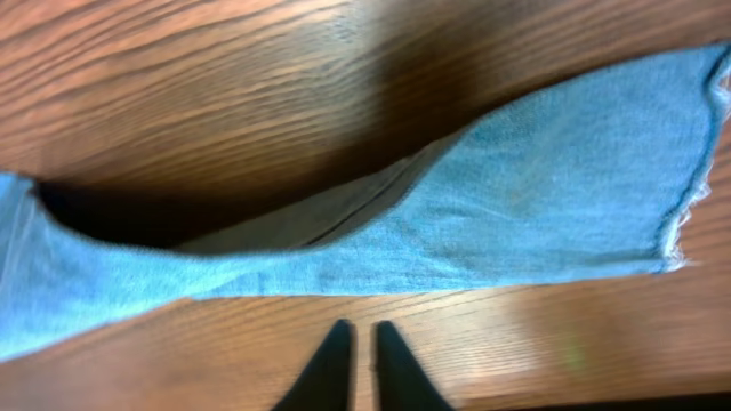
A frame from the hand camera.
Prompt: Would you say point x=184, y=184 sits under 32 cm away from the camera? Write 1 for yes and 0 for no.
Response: 1

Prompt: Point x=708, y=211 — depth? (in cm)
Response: 19.0

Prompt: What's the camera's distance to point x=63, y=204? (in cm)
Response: 23.6

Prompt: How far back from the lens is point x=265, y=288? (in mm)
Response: 249

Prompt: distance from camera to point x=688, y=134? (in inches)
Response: 6.6

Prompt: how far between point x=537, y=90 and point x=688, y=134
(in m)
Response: 0.072

